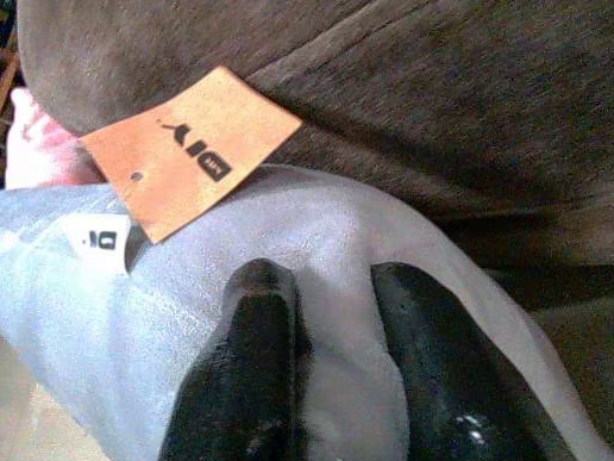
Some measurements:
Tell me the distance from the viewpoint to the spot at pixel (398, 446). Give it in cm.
6.5 cm or so.

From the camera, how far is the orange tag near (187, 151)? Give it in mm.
148 mm from the camera.

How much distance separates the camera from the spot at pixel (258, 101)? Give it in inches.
Somewhere near 5.7 in.

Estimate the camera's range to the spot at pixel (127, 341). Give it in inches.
The depth is 5.1 in.

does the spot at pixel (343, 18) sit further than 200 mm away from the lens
No.

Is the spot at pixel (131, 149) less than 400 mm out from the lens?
Yes.

